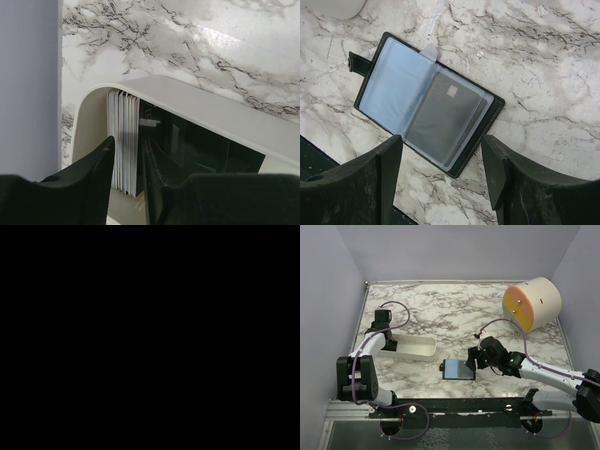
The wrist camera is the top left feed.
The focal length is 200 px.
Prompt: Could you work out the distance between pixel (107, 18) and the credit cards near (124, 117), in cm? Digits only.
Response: 11.1

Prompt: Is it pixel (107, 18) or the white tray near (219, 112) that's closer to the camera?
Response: white tray near (219, 112)

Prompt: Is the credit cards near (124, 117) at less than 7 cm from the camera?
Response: no

